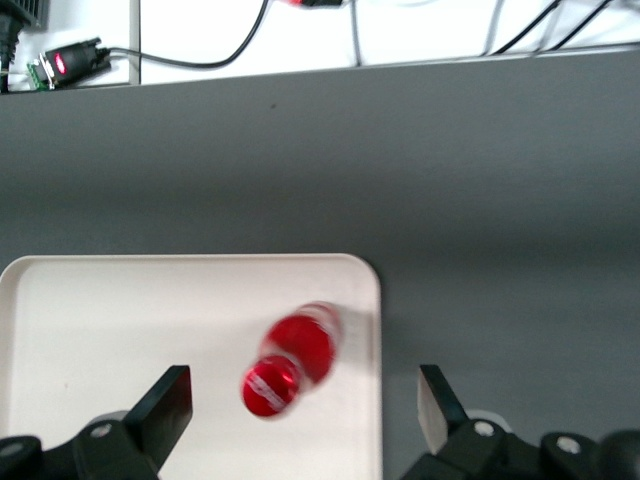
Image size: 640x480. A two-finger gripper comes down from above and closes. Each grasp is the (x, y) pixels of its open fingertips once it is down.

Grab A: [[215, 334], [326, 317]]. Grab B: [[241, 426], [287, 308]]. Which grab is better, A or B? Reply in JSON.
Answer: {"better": "B", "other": "slips"}

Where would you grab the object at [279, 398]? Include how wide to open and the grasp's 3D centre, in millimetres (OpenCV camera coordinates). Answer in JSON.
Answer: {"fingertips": [[250, 335], [324, 393]], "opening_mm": 50, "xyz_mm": [-20, 66, 207]}

